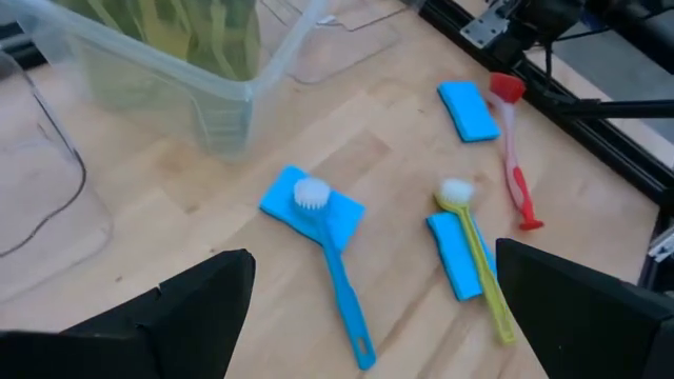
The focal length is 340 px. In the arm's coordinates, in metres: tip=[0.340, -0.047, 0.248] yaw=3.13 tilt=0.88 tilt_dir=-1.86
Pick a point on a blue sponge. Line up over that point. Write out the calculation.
Blue sponge: at (348, 211)
Going straight down, the gripper lands at: (267, 331)
Gap right in the image ≈ 0.076 m
Gap up in the image ≈ 0.128 m
Image right, in the arm's axes = (cos(yaw), sin(yaw)) = (cos(3.13), sin(3.13)) = (-1.000, 0.012)
Image up, in the arm's axes = (-sin(yaw), cos(yaw)) = (-0.012, -1.000)
Move = gap right * image right + gap up * image up = 0.076 * (-1.000, 0.012) + 0.128 * (-0.012, -1.000) = (-0.078, -0.127) m
New position = tip + move = (0.340, -0.047) + (-0.078, -0.127) = (0.262, -0.174) m
Length of the move = sqrt((-0.078)^2 + (-0.127)^2) = 0.149 m
Lined up already (within 0.02 m)? 0.149 >= 0.02, so no
